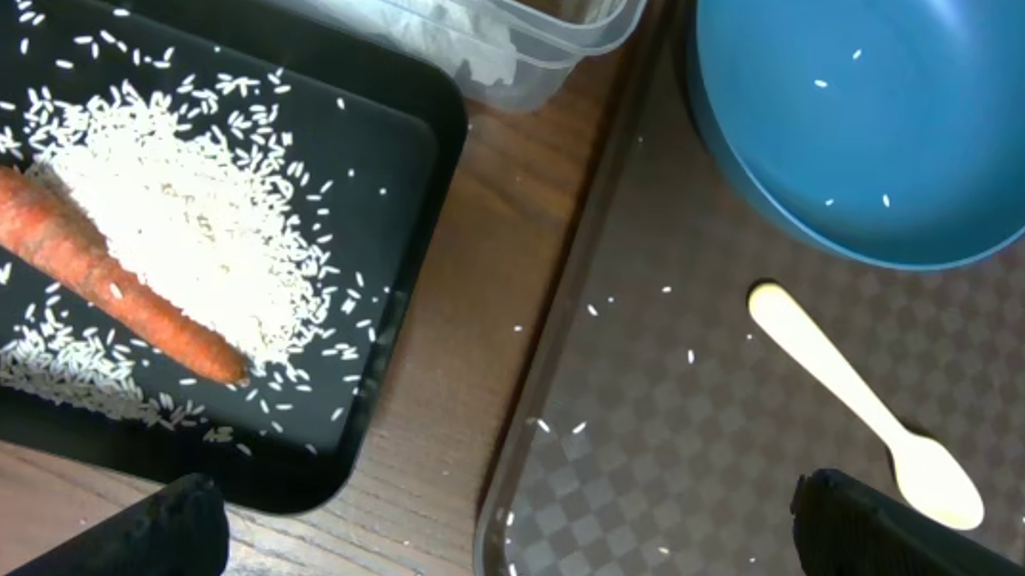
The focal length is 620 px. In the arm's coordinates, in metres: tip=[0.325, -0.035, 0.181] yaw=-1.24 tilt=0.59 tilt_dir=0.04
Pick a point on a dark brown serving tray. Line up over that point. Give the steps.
Dark brown serving tray: pixel (664, 444)
Going straight down, the gripper lands at: (421, 404)
Offset right in the picture ≈ 0.115 m
Offset up in the picture ≈ -0.019 m
Picture right, in the arm's axes = (cos(yaw), sin(yaw)) = (cos(-1.24), sin(-1.24)) = (0.325, -0.946)
Picture up, in the arm's axes = (-sin(yaw), cos(yaw)) = (0.946, 0.325)
Move = offset right × picture right + offset up × picture up = 0.115 × (0.325, -0.946) + (-0.019) × (0.946, 0.325) = (0.019, -0.115) m
New position = tip + move = (0.325, -0.035) + (0.019, -0.115) = (0.344, -0.150) m
Length of the move = √(0.019² + (-0.115)²) = 0.117 m
Already lined up (within 0.02 m)? 0.117 ≥ 0.02, so no
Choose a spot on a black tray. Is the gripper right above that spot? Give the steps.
Black tray: pixel (392, 134)
Going straight down, the gripper lands at: (421, 404)
Offset right in the picture ≈ -0.017 m
Offset up in the picture ≈ 0.123 m
Picture right, in the arm's axes = (cos(yaw), sin(yaw)) = (cos(-1.24), sin(-1.24)) = (0.325, -0.946)
Picture up, in the arm's axes = (-sin(yaw), cos(yaw)) = (0.946, 0.325)
Move = offset right × picture right + offset up × picture up = -0.017 × (0.325, -0.946) + 0.123 × (0.946, 0.325) = (0.111, 0.056) m
New position = tip + move = (0.325, -0.035) + (0.111, 0.056) = (0.436, 0.021) m
Length of the move = √(0.111² + 0.056²) = 0.124 m
Lined up (within 0.02 m)? 0.124 ≥ 0.02, so no
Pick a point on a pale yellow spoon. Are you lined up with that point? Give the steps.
Pale yellow spoon: pixel (941, 492)
Going straight down, the gripper lands at: (421, 404)
Offset right in the picture ≈ 0.261 m
Offset up in the picture ≈ -0.044 m
Picture right, in the arm's axes = (cos(yaw), sin(yaw)) = (cos(-1.24), sin(-1.24)) = (0.325, -0.946)
Picture up, in the arm's axes = (-sin(yaw), cos(yaw)) = (0.946, 0.325)
Move = offset right × picture right + offset up × picture up = 0.261 × (0.325, -0.946) + (-0.044) × (0.946, 0.325) = (0.043, -0.261) m
New position = tip + move = (0.325, -0.035) + (0.043, -0.261) = (0.368, -0.296) m
Length of the move = √(0.043² + (-0.261)²) = 0.265 m
Lined up (within 0.02 m)? 0.265 ≥ 0.02, so no
